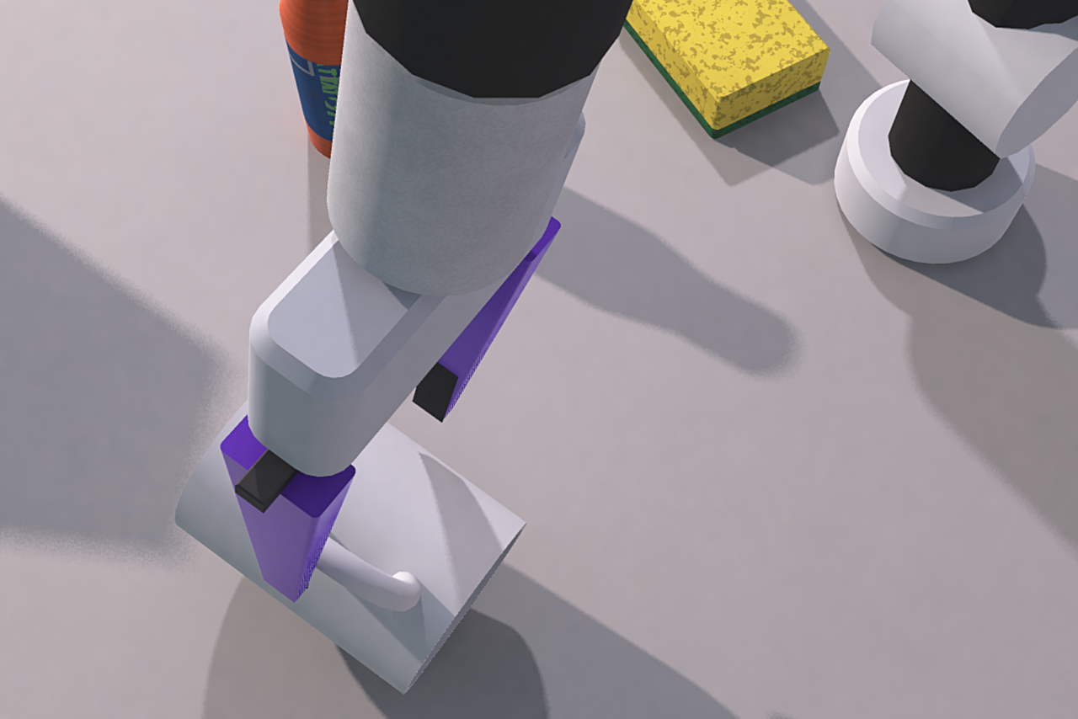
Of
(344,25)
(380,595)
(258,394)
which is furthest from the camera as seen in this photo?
(344,25)

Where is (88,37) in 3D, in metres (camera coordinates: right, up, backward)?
(-0.220, 0.157, -0.645)

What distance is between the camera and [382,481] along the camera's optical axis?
447 mm

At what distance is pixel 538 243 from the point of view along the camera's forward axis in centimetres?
35.8

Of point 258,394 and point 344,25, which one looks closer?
point 258,394

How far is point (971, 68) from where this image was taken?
1.610ft

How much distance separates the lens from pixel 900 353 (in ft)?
1.86

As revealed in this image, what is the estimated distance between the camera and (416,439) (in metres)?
0.55

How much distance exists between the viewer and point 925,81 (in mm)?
514

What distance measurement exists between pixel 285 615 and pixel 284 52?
0.922 ft

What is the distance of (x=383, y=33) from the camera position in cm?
21.2

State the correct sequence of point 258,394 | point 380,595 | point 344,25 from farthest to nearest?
point 344,25 → point 380,595 → point 258,394

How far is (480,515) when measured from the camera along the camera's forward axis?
1.488 feet

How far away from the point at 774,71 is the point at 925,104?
88mm

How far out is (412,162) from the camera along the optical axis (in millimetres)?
236

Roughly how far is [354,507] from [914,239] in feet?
0.91

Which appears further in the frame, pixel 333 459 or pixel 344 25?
pixel 344 25

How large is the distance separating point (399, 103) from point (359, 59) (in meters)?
0.01

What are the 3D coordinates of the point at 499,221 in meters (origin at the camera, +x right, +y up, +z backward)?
(-0.008, 0.027, -0.255)

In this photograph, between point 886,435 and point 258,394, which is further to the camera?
point 886,435

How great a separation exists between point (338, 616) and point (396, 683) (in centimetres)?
3.1

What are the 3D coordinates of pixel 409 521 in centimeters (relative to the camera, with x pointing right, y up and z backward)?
(-4.3, -5.4, -44.2)

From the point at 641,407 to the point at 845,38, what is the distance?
0.746 feet
